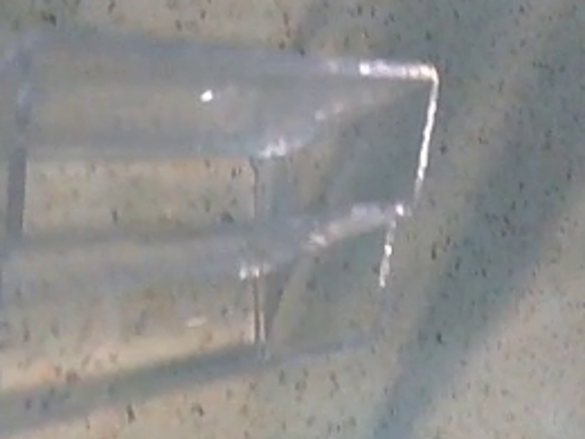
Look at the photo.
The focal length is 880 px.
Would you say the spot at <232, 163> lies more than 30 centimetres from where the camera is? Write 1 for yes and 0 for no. 0
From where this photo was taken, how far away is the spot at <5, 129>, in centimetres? ~19.5 centimetres
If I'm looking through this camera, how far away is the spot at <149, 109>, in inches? ~8.7 inches
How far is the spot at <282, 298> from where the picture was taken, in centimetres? ~25.8 centimetres
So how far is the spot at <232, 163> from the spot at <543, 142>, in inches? ~6.6 inches
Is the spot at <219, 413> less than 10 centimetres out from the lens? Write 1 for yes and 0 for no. 0
